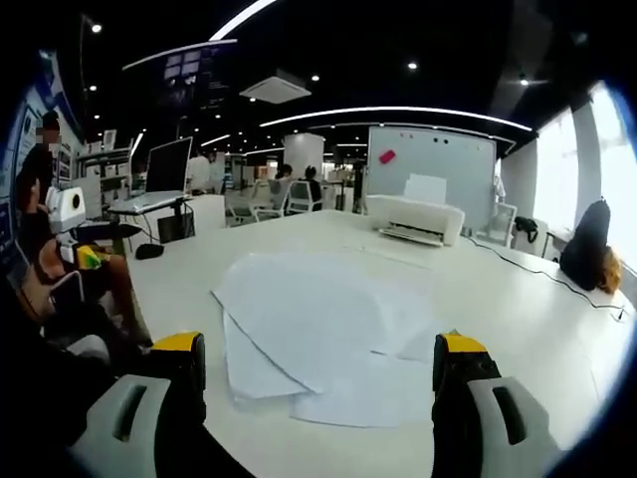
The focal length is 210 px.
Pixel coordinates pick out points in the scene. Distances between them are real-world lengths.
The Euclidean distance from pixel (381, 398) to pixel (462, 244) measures thirty-two inches.
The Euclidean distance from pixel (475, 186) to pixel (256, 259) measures fifty inches.
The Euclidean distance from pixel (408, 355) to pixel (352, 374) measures three inches.
